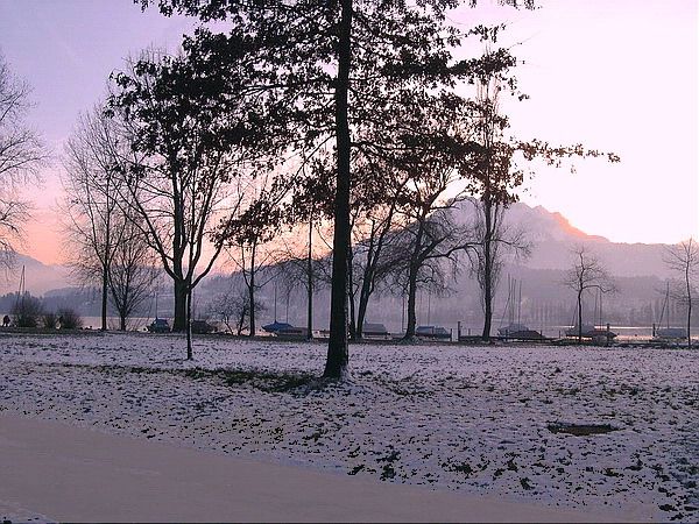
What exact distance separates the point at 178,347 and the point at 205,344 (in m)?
3.33

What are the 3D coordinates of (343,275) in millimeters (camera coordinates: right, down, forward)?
(-151, 317, 16438)

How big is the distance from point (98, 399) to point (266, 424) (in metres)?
4.83

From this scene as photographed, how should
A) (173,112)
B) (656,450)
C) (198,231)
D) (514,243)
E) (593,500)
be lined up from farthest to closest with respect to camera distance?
(514,243) → (198,231) → (173,112) → (656,450) → (593,500)

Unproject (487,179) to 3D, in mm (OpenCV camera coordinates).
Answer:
(3229, -1921, 16266)

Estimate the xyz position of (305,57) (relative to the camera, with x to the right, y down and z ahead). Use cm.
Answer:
(-103, -482, 1639)

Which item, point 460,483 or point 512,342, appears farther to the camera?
point 512,342

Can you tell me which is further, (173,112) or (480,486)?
(173,112)

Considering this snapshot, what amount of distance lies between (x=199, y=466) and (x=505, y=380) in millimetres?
10509

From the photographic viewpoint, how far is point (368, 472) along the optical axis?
9.20m

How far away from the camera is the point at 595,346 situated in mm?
42719

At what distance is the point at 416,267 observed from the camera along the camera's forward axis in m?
43.9

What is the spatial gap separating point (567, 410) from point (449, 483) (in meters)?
5.12

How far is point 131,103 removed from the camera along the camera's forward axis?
54.3 ft

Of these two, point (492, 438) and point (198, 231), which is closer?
point (492, 438)

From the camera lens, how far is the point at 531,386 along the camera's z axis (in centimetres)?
1669

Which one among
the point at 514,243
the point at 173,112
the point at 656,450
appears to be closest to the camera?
the point at 656,450

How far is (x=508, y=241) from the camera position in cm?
4566

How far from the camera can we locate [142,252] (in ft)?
192

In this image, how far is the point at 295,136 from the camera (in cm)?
1661

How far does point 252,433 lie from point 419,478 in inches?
149

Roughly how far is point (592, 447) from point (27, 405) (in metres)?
11.5

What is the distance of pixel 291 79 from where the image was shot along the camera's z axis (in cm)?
1647
